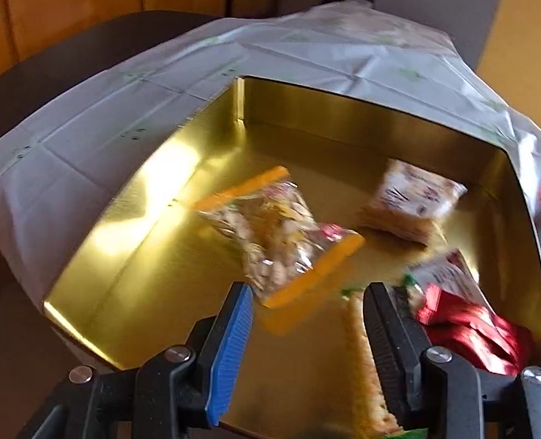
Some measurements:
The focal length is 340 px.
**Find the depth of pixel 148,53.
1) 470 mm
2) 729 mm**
1

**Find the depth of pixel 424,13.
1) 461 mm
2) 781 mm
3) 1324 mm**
2

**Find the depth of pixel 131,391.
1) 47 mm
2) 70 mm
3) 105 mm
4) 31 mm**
2

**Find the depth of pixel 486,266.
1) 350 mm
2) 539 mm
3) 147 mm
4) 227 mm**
4

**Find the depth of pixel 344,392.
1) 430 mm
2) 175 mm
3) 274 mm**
2

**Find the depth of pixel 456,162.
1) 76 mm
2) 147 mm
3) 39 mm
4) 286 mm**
4

